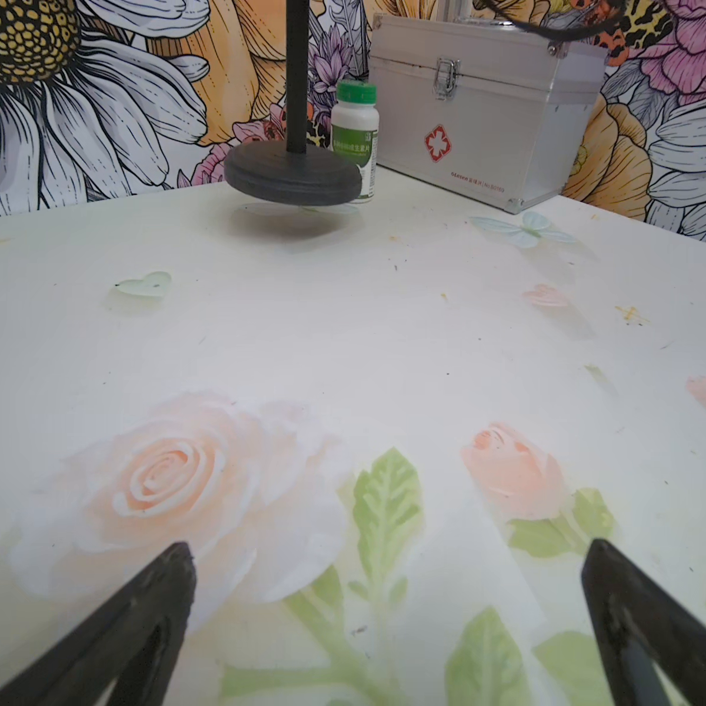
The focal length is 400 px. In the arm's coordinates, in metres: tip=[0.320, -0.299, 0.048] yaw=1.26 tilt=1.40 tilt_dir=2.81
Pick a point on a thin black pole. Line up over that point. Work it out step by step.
Thin black pole: pixel (302, 126)
Going straight down, the gripper lands at: (375, 652)
Offset right in the picture ≈ -0.078 m
Offset up in the picture ≈ 0.318 m
Picture right, in the arm's axes = (cos(yaw), sin(yaw)) = (cos(1.26), sin(1.26)) = (0.306, 0.952)
Picture up, in the arm's axes = (-sin(yaw), cos(yaw)) = (-0.952, 0.306)
Move = offset right × picture right + offset up × picture up = -0.078 × (0.306, 0.952) + 0.318 × (-0.952, 0.306) = (-0.327, 0.023) m
Target = tip + move = (0.320, -0.299) + (-0.327, 0.023) = (-0.007, -0.276) m
Length of the move = √((-0.327)² + 0.023²) = 0.328 m
Already lined up (within 0.02 m)? 0.328 ≥ 0.02, so no
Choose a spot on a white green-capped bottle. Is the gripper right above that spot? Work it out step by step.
White green-capped bottle: pixel (353, 113)
Going straight down, the gripper lands at: (375, 652)
Offset right in the picture ≈ -0.042 m
Offset up in the picture ≈ 0.410 m
Picture right, in the arm's axes = (cos(yaw), sin(yaw)) = (cos(1.26), sin(1.26)) = (0.306, 0.952)
Picture up, in the arm's axes = (-sin(yaw), cos(yaw)) = (-0.952, 0.306)
Move = offset right × picture right + offset up × picture up = -0.042 × (0.306, 0.952) + 0.410 × (-0.952, 0.306) = (-0.403, 0.085) m
Target = tip + move = (0.320, -0.299) + (-0.403, 0.085) = (-0.083, -0.214) m
Length of the move = √((-0.403)² + 0.085²) = 0.412 m
Lined up (within 0.02 m)? 0.412 ≥ 0.02, so no
